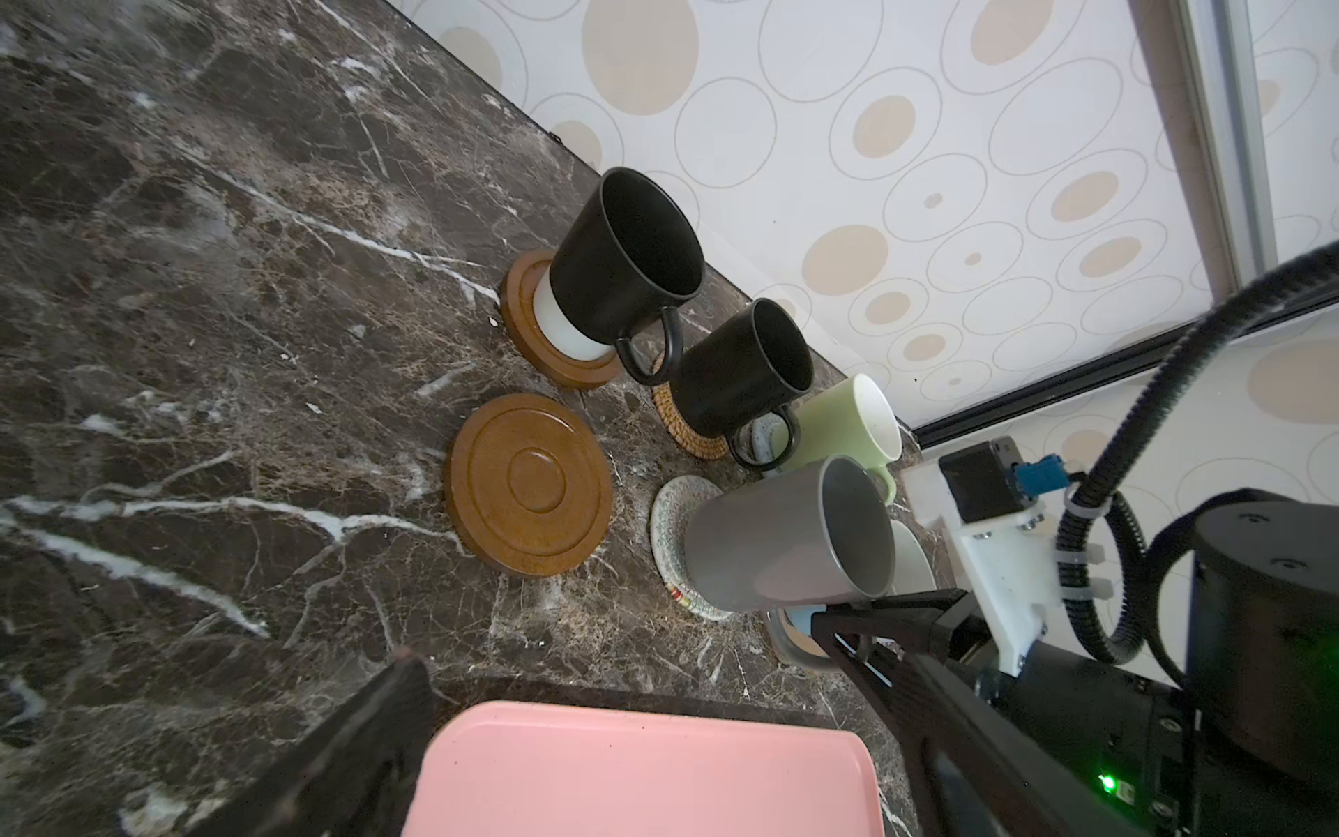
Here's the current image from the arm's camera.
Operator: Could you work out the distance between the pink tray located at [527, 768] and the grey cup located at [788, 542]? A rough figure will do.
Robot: 0.17 metres
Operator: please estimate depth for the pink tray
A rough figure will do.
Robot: 0.24 metres
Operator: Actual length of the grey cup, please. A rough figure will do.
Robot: 0.14 metres
